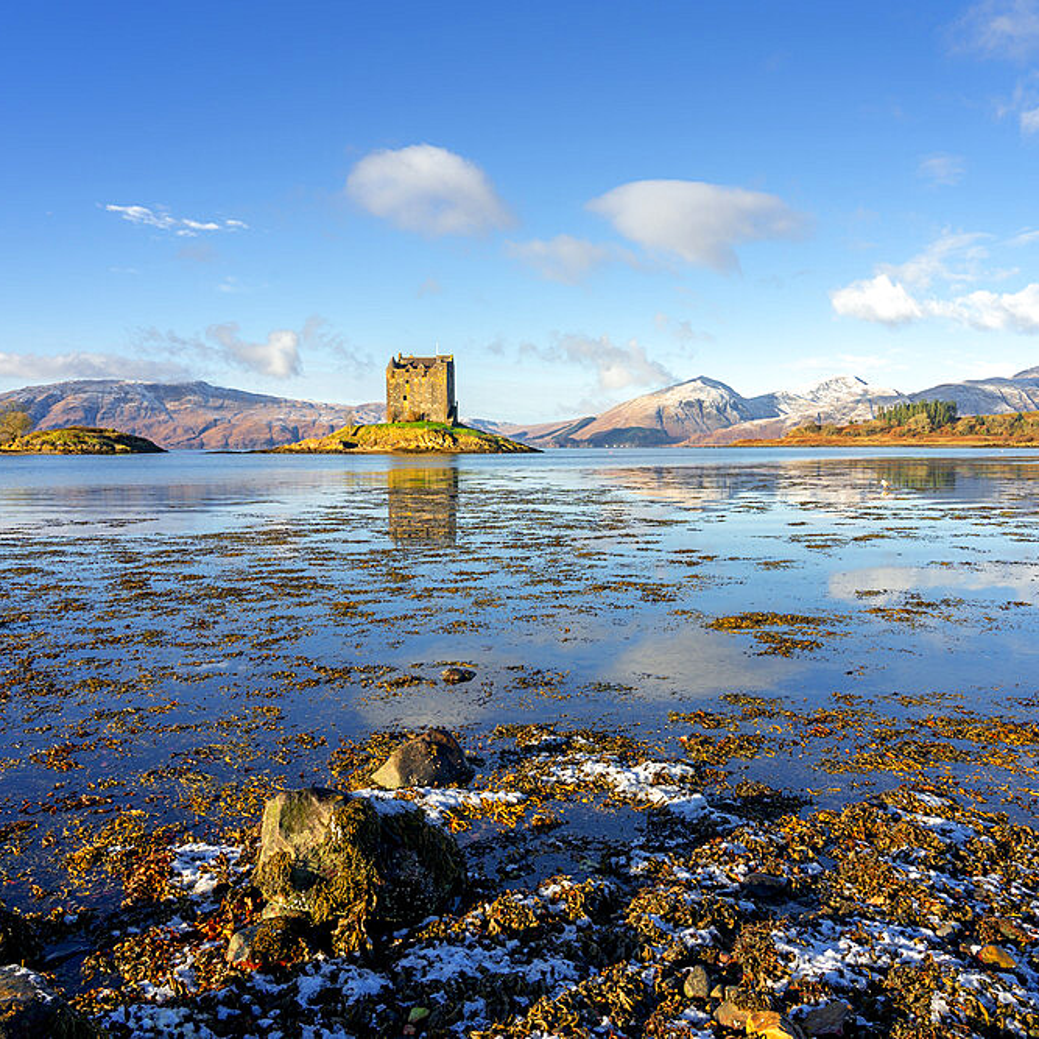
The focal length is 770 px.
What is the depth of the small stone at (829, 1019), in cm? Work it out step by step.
Edges: (803, 1019), (847, 1019)
Actual span ≈ 32.4 cm
Span in pixels = 847 - 803 = 44 px
Depth = focal length · actual span / span in pixels = 770 · 32.4 / 44 = 567.0 cm
